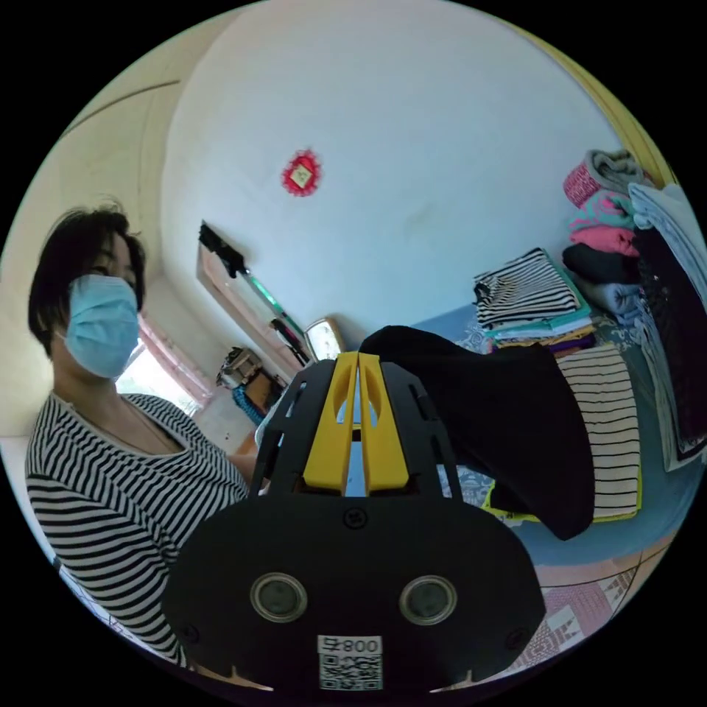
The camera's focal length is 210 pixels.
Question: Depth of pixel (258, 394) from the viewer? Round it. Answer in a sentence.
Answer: The camera sees pixel (258, 394) at a depth of 326 centimeters.

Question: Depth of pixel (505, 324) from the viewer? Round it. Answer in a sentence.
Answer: The camera sees pixel (505, 324) at a depth of 55 centimeters.

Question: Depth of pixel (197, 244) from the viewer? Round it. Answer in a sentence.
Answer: The camera sees pixel (197, 244) at a depth of 183 centimeters.

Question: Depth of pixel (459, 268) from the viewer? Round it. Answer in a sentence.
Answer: The camera sees pixel (459, 268) at a depth of 101 centimeters.

